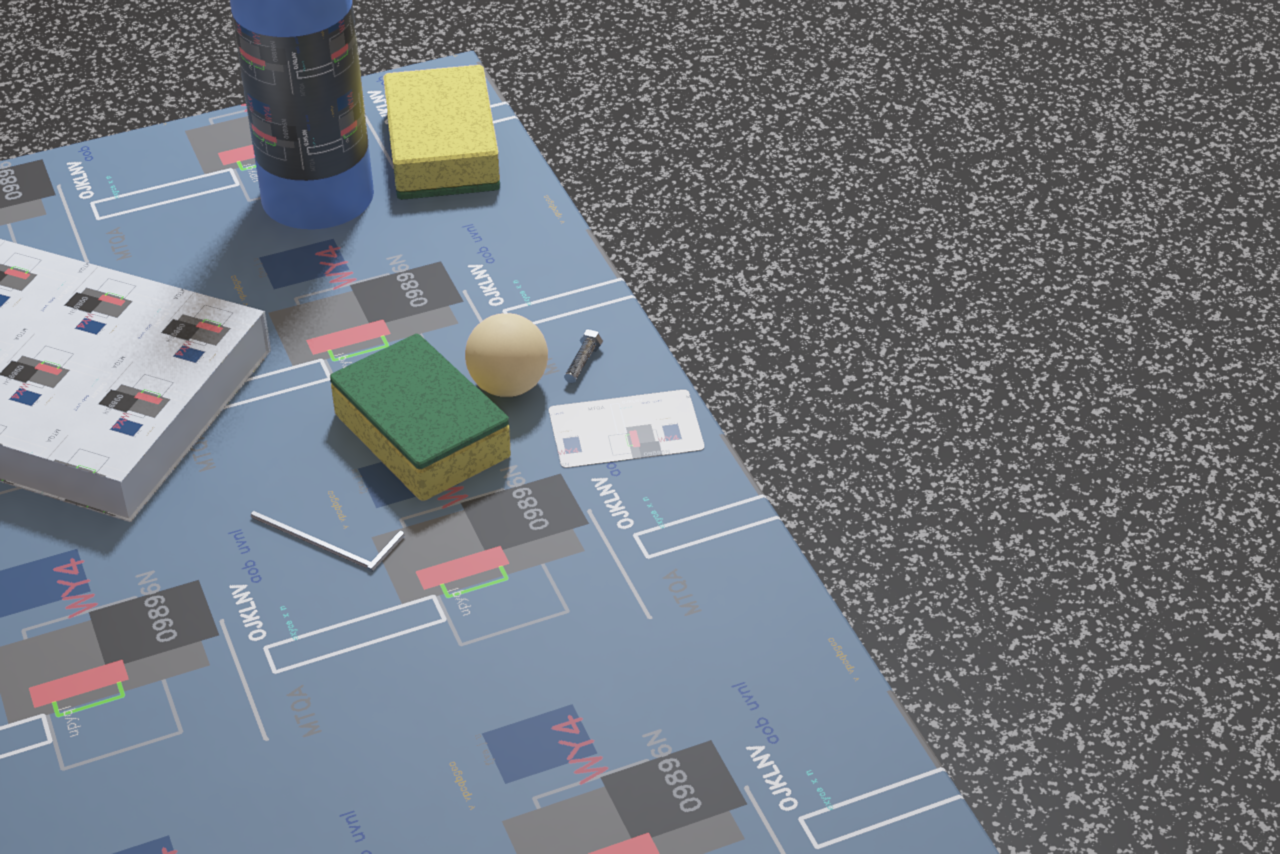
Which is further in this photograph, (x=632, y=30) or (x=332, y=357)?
(x=632, y=30)

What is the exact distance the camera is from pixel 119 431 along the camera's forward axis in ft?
4.208

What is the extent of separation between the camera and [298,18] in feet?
4.478

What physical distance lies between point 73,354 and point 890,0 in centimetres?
174.3

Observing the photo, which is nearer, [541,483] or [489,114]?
[541,483]

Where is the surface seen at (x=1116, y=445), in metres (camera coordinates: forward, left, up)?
(2.245, -0.483, -0.019)

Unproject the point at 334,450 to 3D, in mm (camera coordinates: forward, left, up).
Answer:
(1317, 181, -14)

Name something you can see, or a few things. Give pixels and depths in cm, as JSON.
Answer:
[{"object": "hex key", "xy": [328, 546], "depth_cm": 125.3}, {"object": "bolt", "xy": [583, 354], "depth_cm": 136.4}]

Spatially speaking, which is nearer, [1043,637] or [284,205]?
[284,205]

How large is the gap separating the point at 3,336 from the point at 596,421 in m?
0.364

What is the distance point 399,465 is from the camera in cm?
128.5

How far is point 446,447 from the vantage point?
127.1 cm

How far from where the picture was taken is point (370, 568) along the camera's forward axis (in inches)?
48.88

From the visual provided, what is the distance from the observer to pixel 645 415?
1.335 meters

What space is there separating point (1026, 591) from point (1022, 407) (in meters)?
0.260

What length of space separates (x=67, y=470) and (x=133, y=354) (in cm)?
9.7

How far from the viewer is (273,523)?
4.158ft

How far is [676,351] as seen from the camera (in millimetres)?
2359
